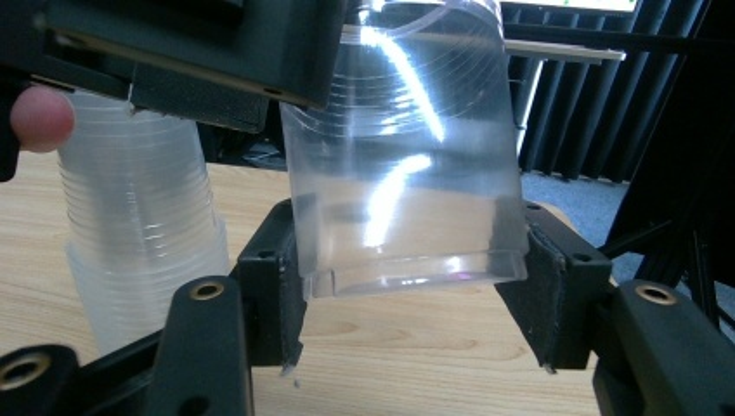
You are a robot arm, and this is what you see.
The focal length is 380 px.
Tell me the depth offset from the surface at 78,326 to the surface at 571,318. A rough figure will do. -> Something like -17 centimeters.
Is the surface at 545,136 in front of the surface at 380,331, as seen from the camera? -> no
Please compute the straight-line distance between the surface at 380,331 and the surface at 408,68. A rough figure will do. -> It comes to 22 centimeters.
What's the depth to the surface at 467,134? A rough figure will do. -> I'd estimate 8 centimeters.
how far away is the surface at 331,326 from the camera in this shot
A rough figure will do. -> Estimated at 27 centimeters.
